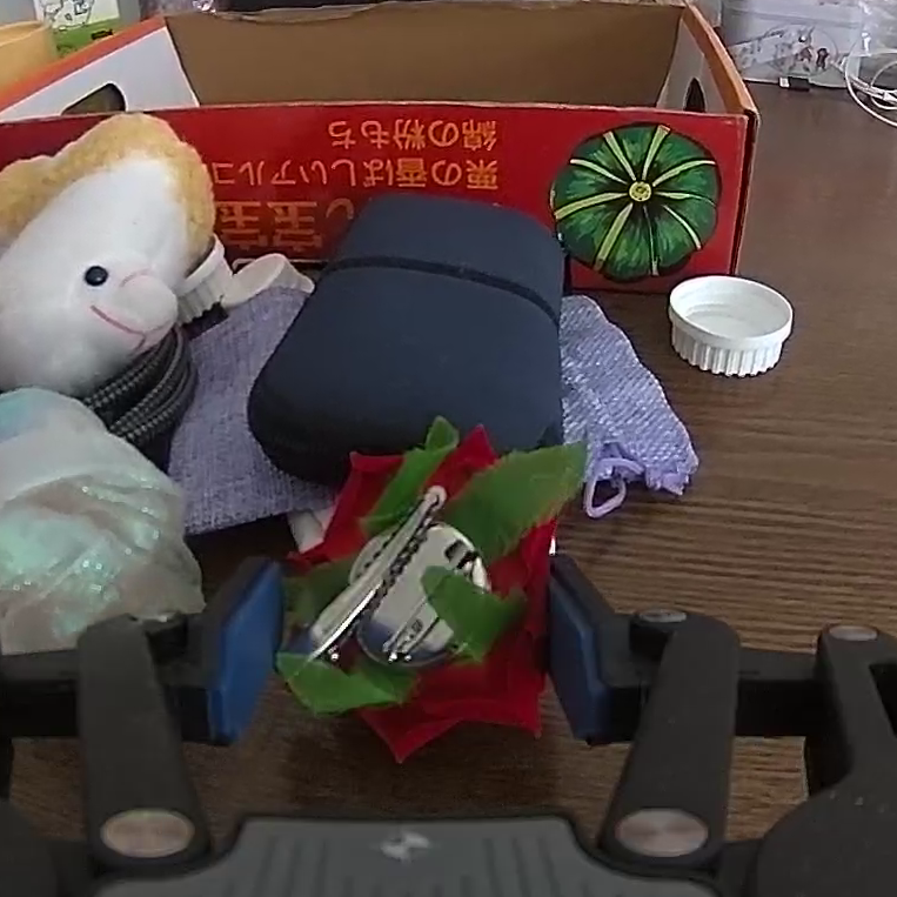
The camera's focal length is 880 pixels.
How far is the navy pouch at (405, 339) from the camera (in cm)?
22.5
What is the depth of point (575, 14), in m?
0.469
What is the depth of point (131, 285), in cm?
23.0
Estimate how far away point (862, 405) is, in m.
0.251
